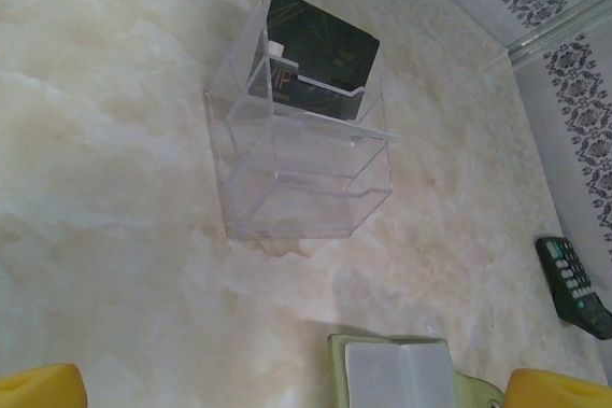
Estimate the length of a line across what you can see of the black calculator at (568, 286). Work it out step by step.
True span: about 14.4 cm
Edge pixels: (537, 238), (604, 339)
Span in pixels = sqrt((604 - 537)^2 + (339 - 238)^2) = 121 px
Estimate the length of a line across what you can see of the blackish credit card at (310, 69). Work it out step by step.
True span: about 5.7 cm
Edge pixels: (298, 108), (328, 13)
Span in pixels = sqrt((328 - 298)^2 + (108 - 13)^2) = 100 px
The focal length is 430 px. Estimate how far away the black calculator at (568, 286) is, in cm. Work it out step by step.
Depth = focal length * true span / span in pixels = 430 * 14.4 / 121 = 51.2 cm
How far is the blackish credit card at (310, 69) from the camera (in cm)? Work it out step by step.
Depth = focal length * true span / span in pixels = 430 * 5.7 / 100 = 24.5 cm
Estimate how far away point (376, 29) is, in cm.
44.1
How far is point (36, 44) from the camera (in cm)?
19.8
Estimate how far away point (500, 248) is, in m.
0.49
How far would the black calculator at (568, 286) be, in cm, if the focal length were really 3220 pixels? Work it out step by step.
Depth = focal length * true span / span in pixels = 3220 * 14.4 / 121 = 383.2 cm
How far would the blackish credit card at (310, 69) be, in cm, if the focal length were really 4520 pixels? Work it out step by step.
Depth = focal length * true span / span in pixels = 4520 * 5.7 / 100 = 257.6 cm
